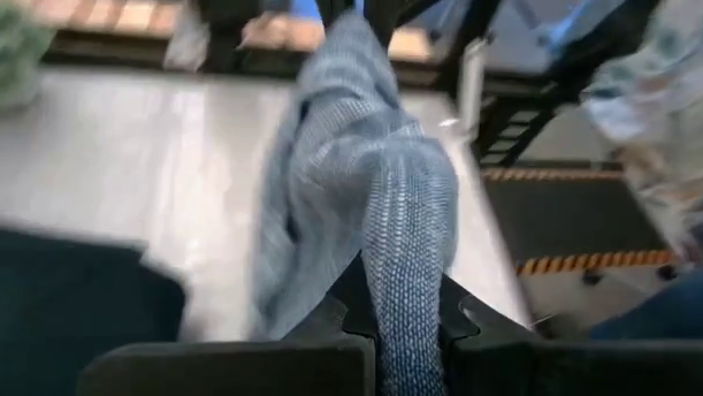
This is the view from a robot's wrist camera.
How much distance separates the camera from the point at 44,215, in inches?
15.8 in
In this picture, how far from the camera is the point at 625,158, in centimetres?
202.5 cm
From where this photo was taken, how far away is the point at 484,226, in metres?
0.506 m
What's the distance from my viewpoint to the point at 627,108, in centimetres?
211.3 cm
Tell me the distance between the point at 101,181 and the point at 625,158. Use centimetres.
241.3 cm
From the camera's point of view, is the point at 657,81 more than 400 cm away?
no
